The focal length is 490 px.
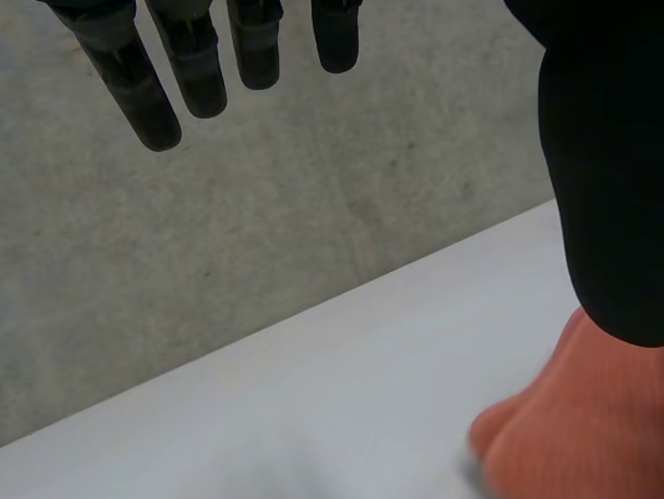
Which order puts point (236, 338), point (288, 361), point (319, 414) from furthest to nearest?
point (236, 338) > point (288, 361) > point (319, 414)

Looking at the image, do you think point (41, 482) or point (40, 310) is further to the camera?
point (40, 310)

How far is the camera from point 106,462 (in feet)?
1.467

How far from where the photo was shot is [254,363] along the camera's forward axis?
56.4cm

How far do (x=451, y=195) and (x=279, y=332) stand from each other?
348 mm

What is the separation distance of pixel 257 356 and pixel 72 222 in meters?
0.273

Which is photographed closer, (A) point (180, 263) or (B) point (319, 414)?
(B) point (319, 414)

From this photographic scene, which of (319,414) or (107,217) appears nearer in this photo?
(319,414)

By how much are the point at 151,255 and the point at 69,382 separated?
0.185m

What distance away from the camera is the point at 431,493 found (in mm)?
272

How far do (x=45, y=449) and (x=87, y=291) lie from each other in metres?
0.182

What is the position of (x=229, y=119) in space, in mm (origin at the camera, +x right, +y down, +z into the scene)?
(-133, -170, 648)

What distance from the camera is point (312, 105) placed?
2.243ft

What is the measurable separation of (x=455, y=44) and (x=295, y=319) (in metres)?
0.484

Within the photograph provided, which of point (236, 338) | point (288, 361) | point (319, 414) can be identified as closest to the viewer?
point (319, 414)

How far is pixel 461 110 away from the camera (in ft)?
2.508

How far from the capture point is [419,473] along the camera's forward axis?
0.291 metres

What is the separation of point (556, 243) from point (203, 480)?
47.9 centimetres

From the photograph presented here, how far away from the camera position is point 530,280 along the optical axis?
515 mm

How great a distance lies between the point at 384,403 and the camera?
37.9cm

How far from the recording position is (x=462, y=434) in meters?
0.311

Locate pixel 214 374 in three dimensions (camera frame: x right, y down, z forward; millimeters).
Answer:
(-137, 147, 575)

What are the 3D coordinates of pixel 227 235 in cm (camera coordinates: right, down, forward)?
(-13.9, -1.9, 66.0)
